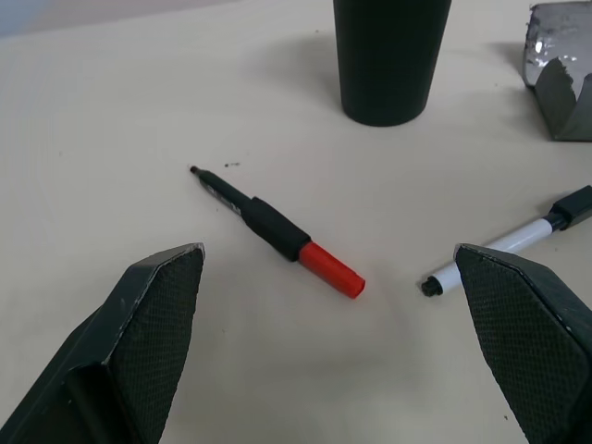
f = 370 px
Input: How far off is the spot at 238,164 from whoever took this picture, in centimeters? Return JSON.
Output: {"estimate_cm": 21.8}
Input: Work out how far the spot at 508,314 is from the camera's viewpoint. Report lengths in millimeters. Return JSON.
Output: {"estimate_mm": 78}
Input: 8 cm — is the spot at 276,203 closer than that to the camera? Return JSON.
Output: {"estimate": false}
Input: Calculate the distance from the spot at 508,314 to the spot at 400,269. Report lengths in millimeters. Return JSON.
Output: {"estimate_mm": 85}
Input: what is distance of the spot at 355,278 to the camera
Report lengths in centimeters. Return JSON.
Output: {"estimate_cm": 15.4}
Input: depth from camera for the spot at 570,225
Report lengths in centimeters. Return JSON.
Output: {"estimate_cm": 16.7}
